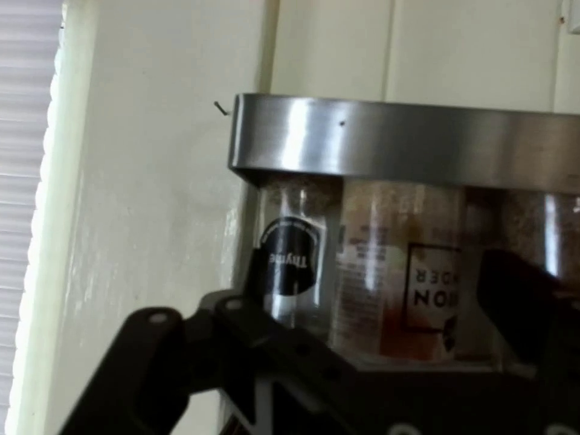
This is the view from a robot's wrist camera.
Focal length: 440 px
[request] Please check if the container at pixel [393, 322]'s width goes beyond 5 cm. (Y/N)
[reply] N
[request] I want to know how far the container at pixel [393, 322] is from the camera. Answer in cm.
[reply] About 14.0 cm
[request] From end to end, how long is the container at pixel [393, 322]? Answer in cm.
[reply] About 5.6 cm
